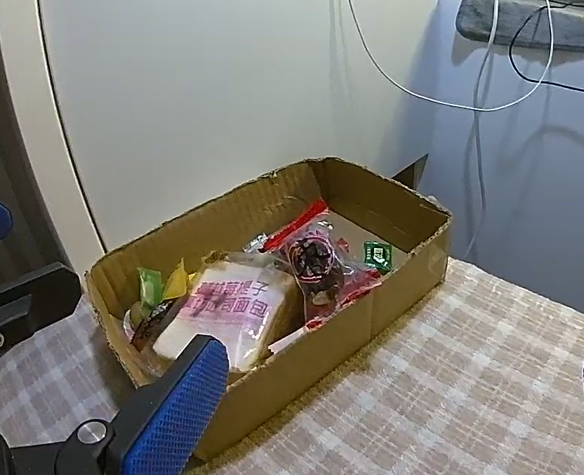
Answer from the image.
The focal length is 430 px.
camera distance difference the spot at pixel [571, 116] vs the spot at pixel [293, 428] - 30.2 centimetres
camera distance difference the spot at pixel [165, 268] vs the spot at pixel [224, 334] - 8.4 centimetres
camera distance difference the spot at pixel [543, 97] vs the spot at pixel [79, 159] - 22.9 centimetres
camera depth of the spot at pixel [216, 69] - 42.4 centimetres
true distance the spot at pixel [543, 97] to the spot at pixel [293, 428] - 62.7 centimetres
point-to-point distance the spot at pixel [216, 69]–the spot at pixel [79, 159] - 16.7 centimetres
